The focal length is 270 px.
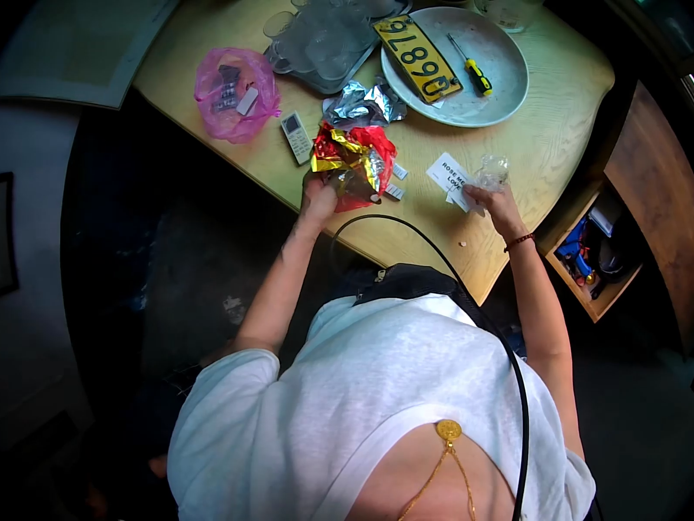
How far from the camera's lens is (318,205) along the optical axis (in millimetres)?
370

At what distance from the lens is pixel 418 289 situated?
378 mm

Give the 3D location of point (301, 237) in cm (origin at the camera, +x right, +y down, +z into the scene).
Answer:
(-6.5, -3.3, 37.6)

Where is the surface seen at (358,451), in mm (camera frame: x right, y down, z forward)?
(6, 126, 144)

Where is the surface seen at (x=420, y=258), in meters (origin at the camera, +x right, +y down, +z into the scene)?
(0.148, -0.005, 0.531)

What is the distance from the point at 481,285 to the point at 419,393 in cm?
39.8

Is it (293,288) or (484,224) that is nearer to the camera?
(293,288)

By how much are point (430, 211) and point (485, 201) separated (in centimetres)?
13.9

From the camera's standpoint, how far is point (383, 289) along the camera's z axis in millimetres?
390

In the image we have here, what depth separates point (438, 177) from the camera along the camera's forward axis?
416 mm

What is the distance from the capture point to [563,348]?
27.2 cm

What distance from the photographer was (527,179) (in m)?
0.444

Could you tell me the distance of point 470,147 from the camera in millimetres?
462

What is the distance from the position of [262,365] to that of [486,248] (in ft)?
1.537

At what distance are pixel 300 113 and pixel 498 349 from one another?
22.95 inches

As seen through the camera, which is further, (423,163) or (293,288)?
(423,163)

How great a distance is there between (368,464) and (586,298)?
23.60 inches

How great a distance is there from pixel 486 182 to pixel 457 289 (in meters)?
0.178

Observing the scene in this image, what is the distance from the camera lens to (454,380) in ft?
0.664

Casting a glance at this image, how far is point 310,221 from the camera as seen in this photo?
0.375 meters
